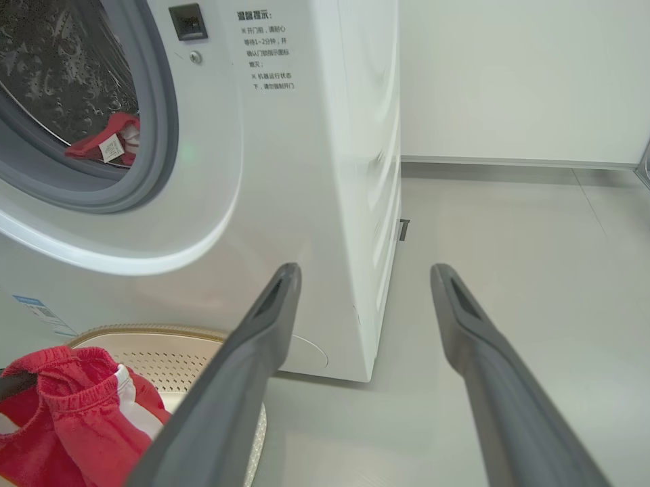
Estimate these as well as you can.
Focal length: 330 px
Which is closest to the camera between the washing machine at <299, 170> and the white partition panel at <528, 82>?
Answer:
The washing machine.
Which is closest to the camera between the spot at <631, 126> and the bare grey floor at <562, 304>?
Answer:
The bare grey floor at <562, 304>.
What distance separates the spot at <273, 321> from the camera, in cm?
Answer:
8.0 centimeters.
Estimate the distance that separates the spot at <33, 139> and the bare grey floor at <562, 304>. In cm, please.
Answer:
77.9 centimeters.
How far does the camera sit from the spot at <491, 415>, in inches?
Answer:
2.4 inches.
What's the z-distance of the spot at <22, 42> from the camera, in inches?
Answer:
16.9 inches.
